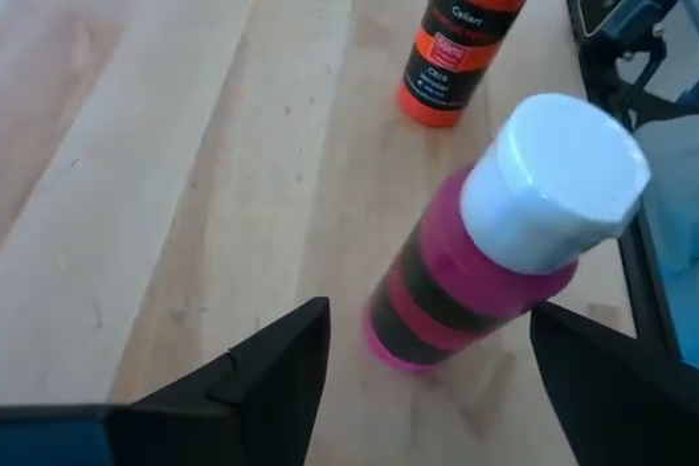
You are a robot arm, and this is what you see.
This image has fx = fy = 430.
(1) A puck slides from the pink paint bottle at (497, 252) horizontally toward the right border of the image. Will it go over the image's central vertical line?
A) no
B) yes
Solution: A
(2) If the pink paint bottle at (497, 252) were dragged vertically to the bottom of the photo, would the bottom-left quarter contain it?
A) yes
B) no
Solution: B
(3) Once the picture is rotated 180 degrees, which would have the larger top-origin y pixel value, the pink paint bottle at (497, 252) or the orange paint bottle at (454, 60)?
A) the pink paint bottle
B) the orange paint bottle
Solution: B
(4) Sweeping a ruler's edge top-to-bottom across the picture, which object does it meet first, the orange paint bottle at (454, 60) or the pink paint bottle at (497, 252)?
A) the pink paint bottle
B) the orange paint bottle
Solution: B
